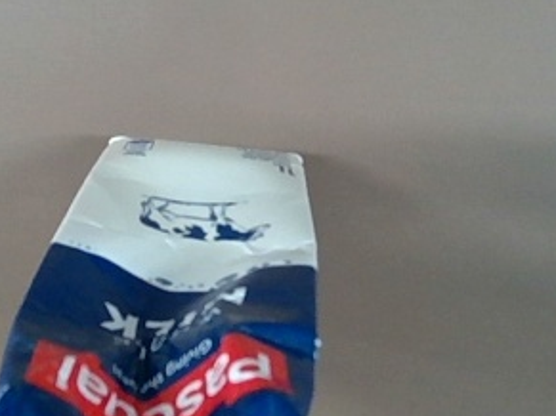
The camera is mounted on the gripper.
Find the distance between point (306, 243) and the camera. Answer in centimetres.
20.0 centimetres
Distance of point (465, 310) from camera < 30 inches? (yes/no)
yes
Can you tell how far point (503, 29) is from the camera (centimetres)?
30.4 centimetres
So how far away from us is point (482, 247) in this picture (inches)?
12.8 inches
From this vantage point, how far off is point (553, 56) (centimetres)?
30.7 centimetres
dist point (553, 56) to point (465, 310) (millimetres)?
113 millimetres
